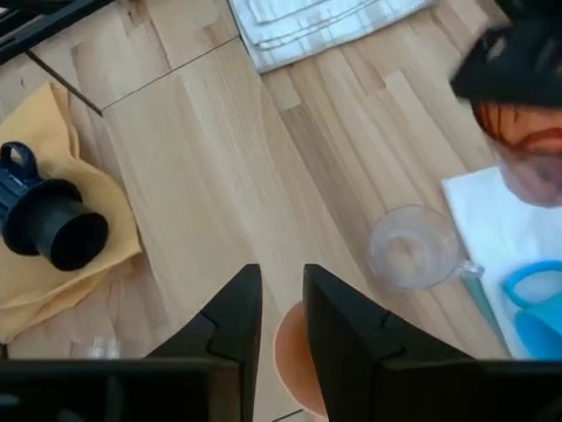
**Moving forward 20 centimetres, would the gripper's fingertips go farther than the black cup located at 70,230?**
nope

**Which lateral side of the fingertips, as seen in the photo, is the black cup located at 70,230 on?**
left

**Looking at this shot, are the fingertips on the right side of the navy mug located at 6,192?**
yep

